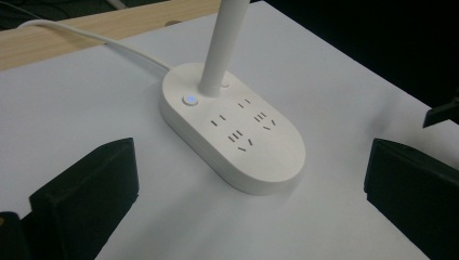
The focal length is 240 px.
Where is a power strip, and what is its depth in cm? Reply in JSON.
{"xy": [233, 128], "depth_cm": 23.9}
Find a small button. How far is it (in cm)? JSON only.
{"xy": [189, 100], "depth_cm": 24.3}
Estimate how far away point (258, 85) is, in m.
0.345
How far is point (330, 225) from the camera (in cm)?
23.8
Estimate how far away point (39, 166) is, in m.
0.193
